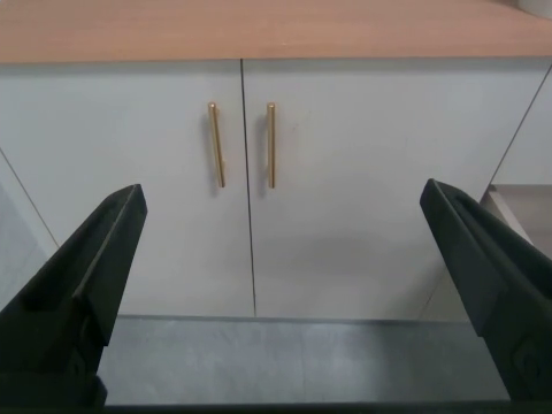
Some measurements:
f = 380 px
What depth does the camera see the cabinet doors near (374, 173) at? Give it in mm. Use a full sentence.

In camera coordinates, the cabinet doors near (374, 173) has a depth of 605 mm.

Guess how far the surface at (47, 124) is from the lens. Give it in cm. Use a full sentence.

The surface at (47, 124) sits 53.1 cm from the camera.

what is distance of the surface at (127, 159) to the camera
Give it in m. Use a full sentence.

The surface at (127, 159) appears at a camera distance of 0.577 m.

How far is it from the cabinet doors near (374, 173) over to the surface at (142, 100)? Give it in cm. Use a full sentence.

The straight-line distance between the cabinet doors near (374, 173) and the surface at (142, 100) is 37.0 cm.

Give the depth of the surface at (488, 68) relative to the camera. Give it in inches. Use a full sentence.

The surface at (488, 68) has a depth from the camera of 19.2 in.

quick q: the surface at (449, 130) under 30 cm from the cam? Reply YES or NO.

NO

